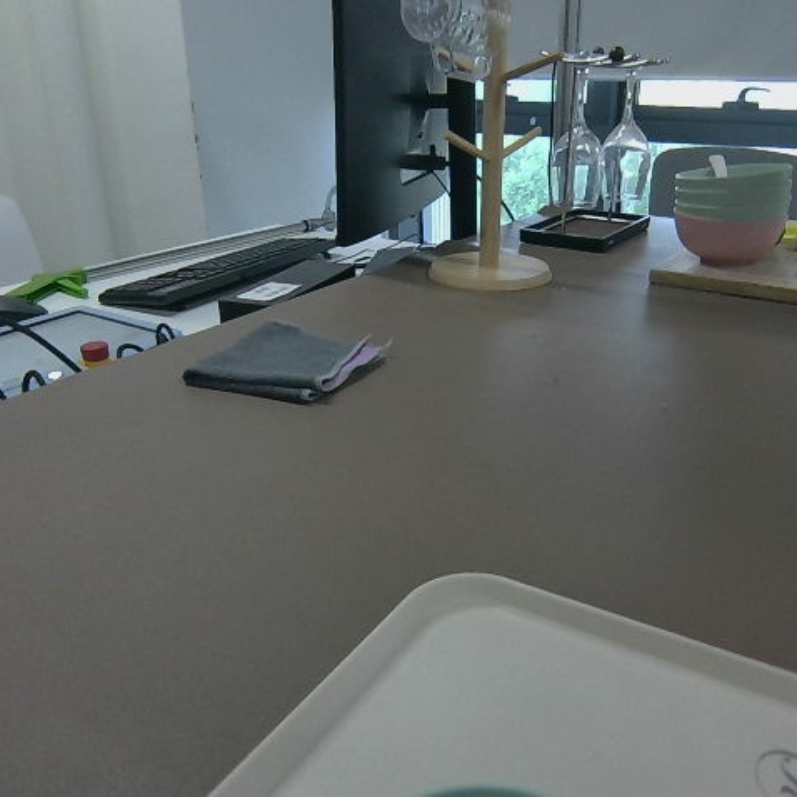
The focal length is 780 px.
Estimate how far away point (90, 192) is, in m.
2.43
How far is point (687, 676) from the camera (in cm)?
32.3
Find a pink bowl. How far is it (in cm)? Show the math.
Location: (722, 242)
Edge pixels: (679, 236), (777, 242)
Span in the image = sqrt((777 - 679)**2 + (242 - 236)**2) = 98 px
Actual span ~ 11.4 cm
Depth = focal length * actual span / span in the image = 780 * 11.4 / 98 = 90.7 cm
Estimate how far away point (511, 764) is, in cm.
28.2
